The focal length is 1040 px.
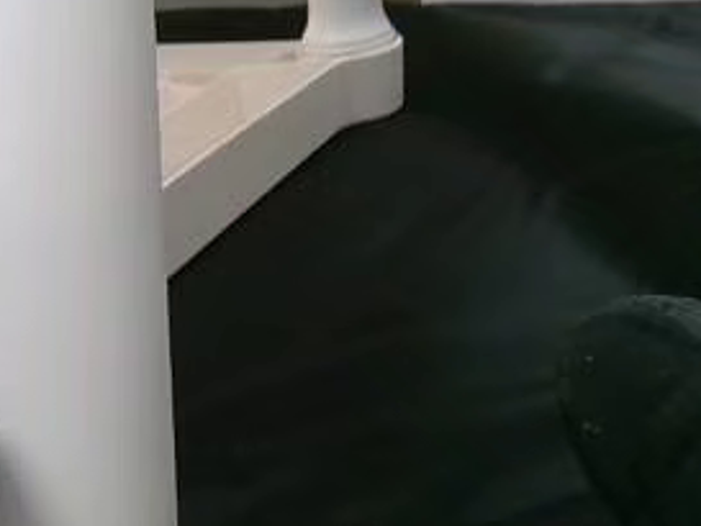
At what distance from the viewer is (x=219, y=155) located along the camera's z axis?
33.3 cm

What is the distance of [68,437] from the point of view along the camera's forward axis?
0.110 metres

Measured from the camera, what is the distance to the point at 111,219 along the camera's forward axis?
0.408 feet

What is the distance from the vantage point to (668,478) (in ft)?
0.275

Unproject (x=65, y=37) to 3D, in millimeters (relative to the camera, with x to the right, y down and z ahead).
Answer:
(-36, -28, 128)

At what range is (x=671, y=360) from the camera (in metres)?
0.089

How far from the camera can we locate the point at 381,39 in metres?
0.436

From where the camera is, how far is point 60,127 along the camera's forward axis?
0.406 ft

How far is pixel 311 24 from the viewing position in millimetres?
433

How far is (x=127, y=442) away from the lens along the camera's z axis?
0.381ft
